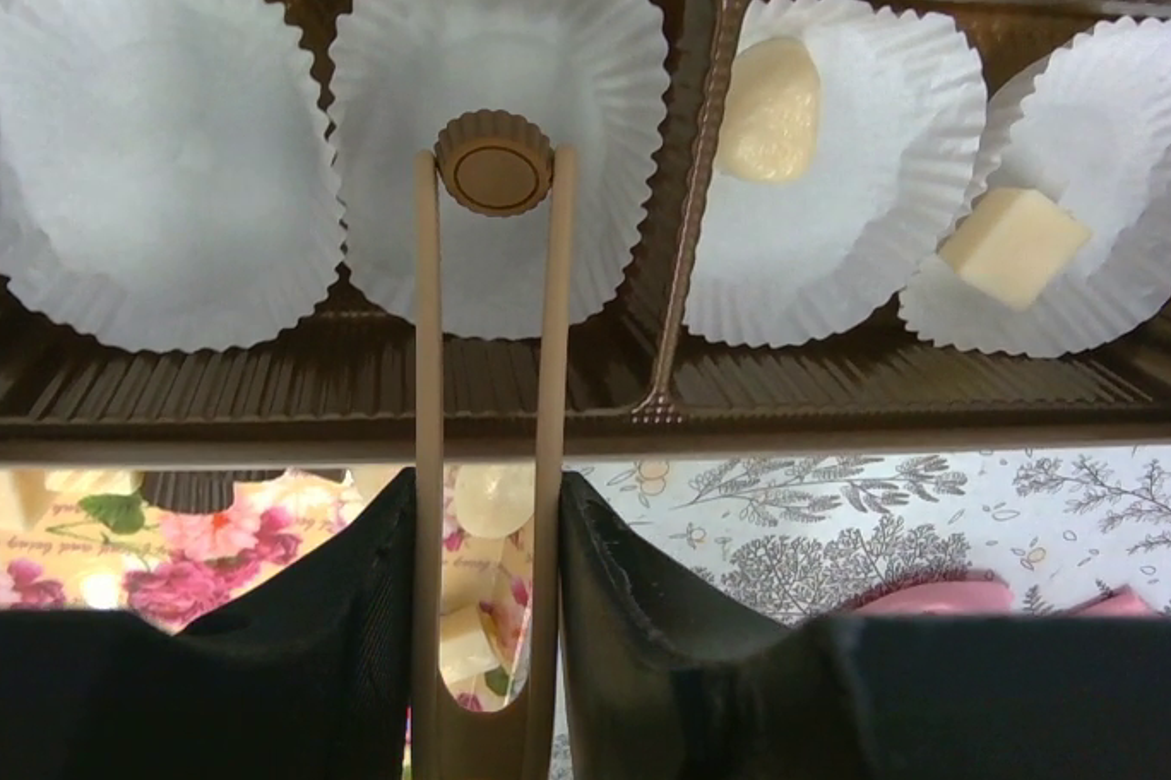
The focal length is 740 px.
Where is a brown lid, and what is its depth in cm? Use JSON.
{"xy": [495, 153], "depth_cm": 14.0}
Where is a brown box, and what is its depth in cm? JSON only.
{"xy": [11, 392], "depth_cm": 16.0}
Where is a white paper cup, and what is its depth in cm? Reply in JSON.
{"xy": [137, 122], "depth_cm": 17.0}
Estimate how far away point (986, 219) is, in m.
0.198
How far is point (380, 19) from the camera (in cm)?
15.4
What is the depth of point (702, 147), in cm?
14.6
